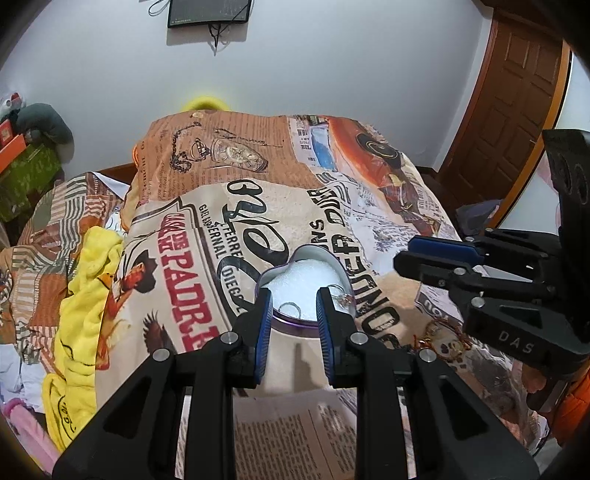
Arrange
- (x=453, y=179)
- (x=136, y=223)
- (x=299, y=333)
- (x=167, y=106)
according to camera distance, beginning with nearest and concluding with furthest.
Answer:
(x=299, y=333) → (x=136, y=223) → (x=167, y=106) → (x=453, y=179)

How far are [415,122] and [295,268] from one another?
1.868m

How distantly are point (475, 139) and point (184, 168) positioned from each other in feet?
7.071

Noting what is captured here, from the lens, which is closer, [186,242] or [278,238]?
[186,242]

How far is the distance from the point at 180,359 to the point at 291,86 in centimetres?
137.9

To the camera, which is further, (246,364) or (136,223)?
(136,223)

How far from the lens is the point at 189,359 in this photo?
68mm

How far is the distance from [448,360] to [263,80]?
4.450 ft

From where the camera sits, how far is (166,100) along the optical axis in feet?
3.002

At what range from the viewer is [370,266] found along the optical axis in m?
0.291

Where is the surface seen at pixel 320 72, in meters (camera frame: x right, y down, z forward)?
(0.146, -0.973, 1.062)

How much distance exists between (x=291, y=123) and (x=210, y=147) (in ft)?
1.068

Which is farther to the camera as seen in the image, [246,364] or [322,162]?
[322,162]

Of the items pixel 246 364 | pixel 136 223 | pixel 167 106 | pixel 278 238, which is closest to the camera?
pixel 246 364

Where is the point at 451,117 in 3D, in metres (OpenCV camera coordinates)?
(1.454, -1.133, 1.510)

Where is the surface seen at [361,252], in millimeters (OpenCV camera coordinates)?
(94, 18, 311)

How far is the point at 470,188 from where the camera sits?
1.535 metres

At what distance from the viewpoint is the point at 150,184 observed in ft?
1.167

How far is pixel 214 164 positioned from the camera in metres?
0.405

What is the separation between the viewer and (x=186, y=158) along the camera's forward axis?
39.8 centimetres

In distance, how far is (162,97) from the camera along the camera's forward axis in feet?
2.922

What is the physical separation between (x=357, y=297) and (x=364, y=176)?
0.417 meters

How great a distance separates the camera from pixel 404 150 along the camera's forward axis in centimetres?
169.7
